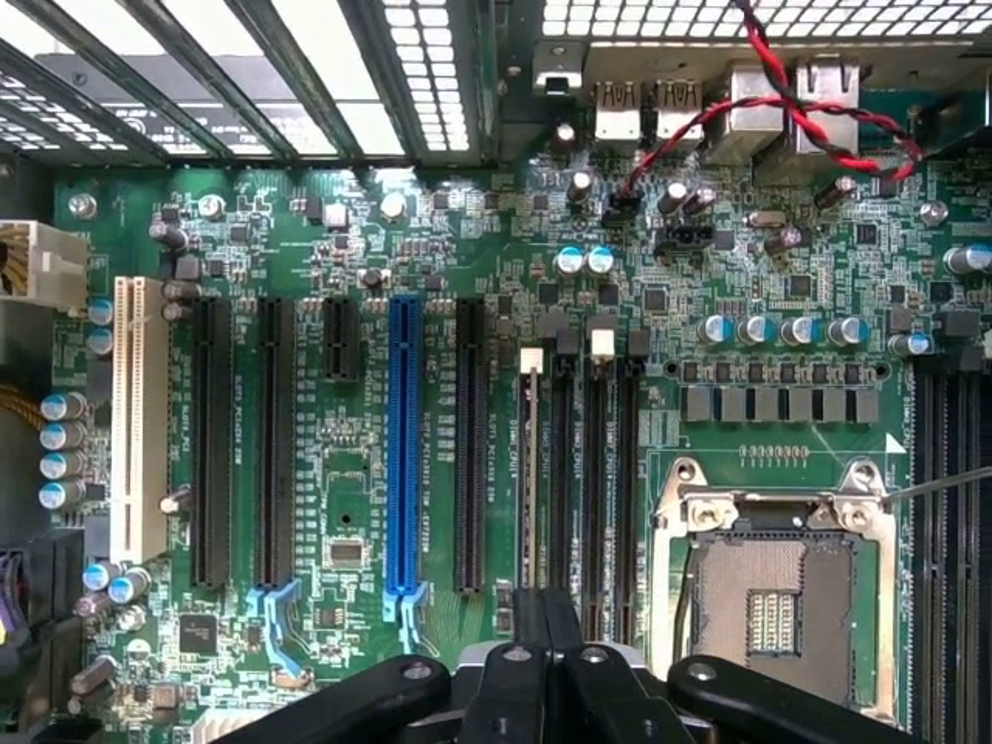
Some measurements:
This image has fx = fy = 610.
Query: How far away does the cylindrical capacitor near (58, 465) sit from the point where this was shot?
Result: 18.6 cm.
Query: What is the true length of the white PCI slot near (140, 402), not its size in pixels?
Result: 8.4 cm.
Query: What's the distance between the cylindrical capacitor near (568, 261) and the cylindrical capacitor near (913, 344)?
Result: 10.8 cm.
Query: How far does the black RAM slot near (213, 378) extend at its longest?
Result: 8.9 cm.
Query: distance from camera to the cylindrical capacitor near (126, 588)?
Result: 18.6 cm.
